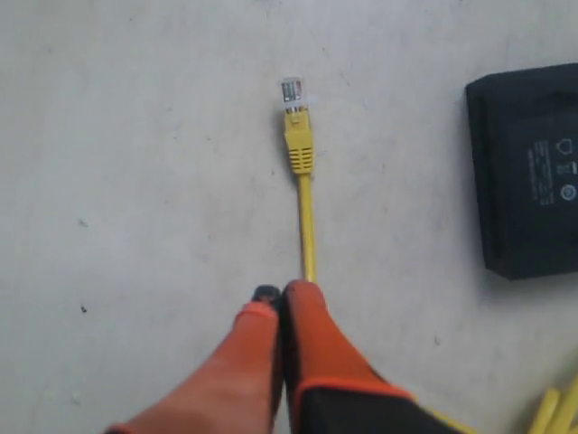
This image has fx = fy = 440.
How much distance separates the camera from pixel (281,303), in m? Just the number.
0.106
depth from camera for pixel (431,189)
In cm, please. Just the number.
20.3
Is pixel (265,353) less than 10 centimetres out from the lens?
yes
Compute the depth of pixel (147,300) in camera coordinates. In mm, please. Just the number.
207
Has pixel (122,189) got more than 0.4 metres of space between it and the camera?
no
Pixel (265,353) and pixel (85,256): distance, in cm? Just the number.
15.3
